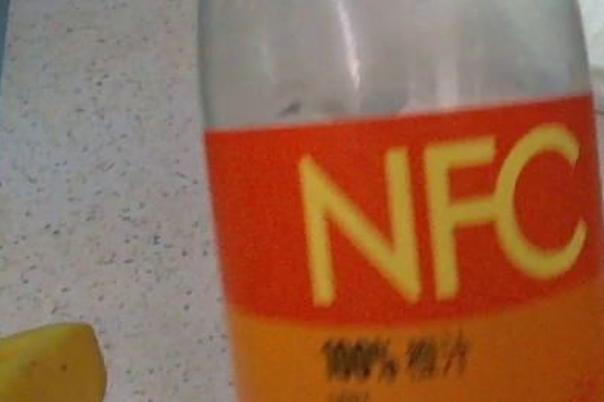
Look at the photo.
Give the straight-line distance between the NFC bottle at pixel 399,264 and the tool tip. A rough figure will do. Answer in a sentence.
From the end effector fingertips to the NFC bottle at pixel 399,264 it is 1 in.
